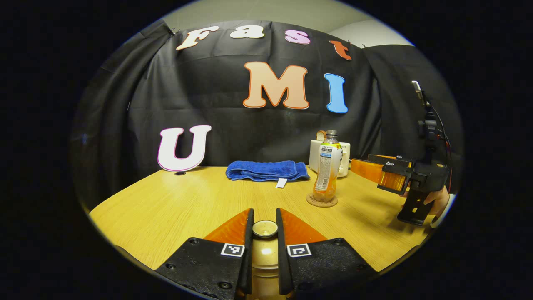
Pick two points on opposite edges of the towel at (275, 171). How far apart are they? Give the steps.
Physical span ≈ 33.1 cm
Edge pixels: (226, 171), (307, 171)
Apparent span = 307 − 226 = 81 px
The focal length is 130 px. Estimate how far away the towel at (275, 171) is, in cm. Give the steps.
Distance from the camera = focal length × physical span / apparent span = 130 × 33.1 / 81 = 53.1 cm
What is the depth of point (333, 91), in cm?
64.2
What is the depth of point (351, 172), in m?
0.521
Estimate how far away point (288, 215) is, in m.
0.139
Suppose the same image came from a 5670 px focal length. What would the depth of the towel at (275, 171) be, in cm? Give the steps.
Distance from the camera = focal length × physical span / apparent span = 5670 × 33.1 / 81 = 2317.0 cm
